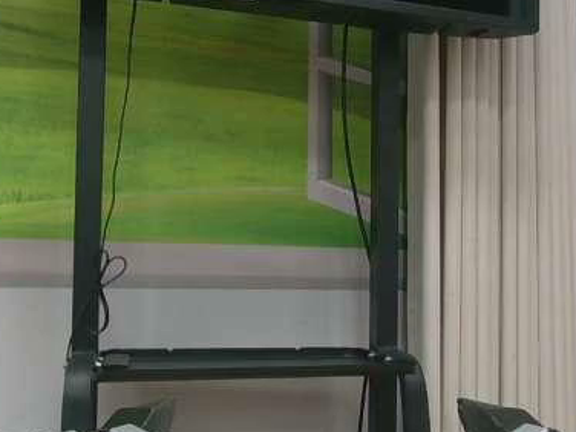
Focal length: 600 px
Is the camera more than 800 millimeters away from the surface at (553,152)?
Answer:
yes
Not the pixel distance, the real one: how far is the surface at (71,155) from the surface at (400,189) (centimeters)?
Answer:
63.1 centimeters
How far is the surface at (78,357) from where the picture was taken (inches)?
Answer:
35.1 inches
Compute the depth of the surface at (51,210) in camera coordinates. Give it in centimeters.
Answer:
106.1 centimeters
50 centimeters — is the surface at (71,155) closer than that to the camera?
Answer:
no
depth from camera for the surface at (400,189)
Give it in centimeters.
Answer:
121.8 centimeters
